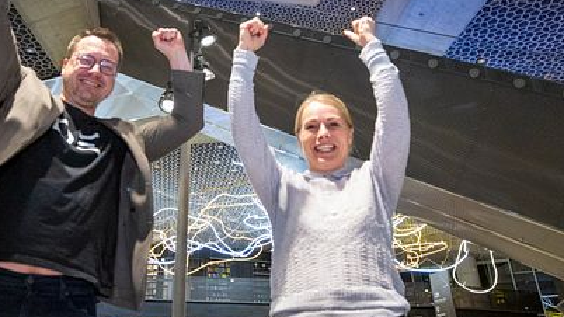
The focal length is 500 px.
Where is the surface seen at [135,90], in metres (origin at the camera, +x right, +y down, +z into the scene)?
(-2.49, -1.15, 8.22)

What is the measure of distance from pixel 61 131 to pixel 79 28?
20.2 ft

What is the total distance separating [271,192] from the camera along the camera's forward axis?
1.70 meters

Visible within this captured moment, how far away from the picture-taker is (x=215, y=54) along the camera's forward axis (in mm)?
6238

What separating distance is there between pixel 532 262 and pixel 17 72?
6413mm

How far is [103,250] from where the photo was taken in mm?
1344

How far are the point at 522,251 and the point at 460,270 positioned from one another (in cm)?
2027

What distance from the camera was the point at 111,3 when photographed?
7024mm

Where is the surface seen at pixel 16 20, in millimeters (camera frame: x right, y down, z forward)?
(-3840, -1982, 6679)

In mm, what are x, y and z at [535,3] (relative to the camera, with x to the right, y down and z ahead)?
(3293, -2067, 6954)

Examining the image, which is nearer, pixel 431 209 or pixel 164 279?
pixel 431 209

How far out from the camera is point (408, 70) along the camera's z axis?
504 cm

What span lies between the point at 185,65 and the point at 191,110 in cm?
17

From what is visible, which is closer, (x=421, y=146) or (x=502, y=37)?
(x=421, y=146)

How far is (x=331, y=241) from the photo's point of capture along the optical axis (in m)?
1.48

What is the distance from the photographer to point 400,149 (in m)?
1.64

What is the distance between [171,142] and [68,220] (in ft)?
1.64

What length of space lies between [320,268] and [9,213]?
2.75ft

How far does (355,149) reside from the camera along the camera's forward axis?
5.13 m

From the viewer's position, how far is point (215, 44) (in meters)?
6.23

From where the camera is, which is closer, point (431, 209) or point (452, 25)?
point (431, 209)

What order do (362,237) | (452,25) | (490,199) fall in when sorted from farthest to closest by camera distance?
(452,25), (490,199), (362,237)

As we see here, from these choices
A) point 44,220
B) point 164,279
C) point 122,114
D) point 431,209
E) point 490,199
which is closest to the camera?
point 44,220
